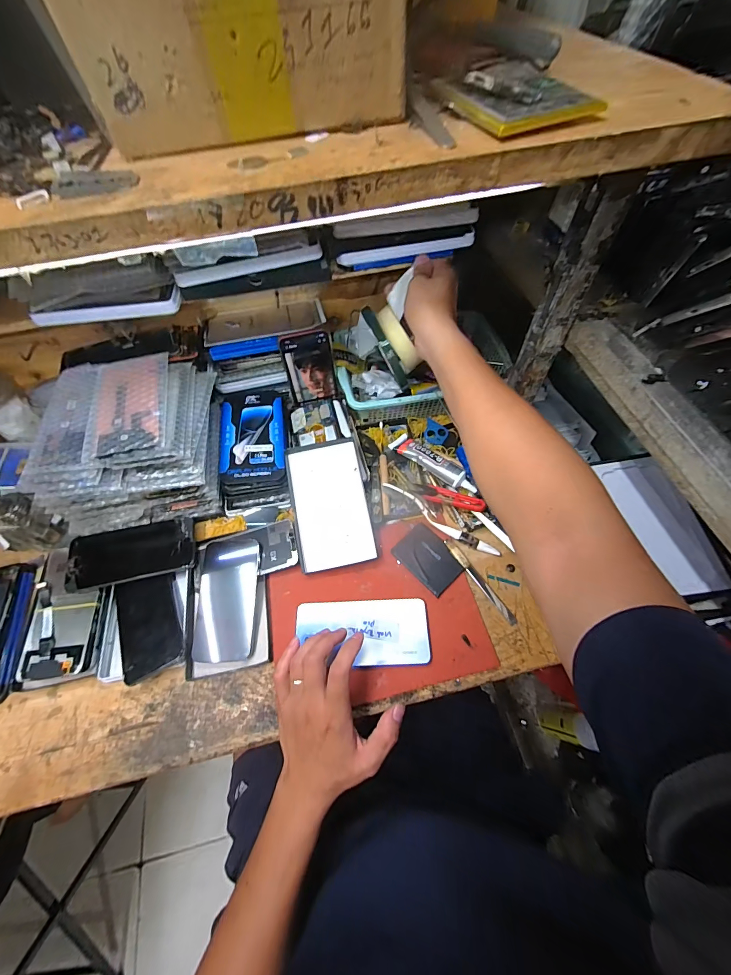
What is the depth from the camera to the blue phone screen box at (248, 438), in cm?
55.1
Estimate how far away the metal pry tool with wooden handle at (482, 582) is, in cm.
46.9
